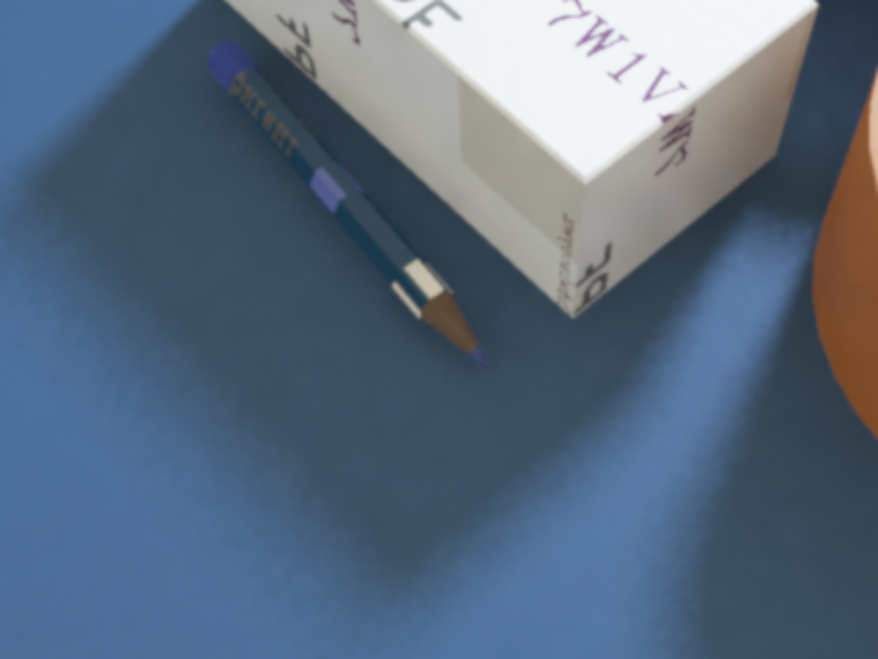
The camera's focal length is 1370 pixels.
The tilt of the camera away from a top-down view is 31 deg.
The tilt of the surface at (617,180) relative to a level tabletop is 90 deg.
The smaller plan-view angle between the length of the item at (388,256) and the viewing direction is 32 deg.
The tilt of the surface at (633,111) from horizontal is 0 deg.
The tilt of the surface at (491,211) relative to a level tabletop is 90 deg.
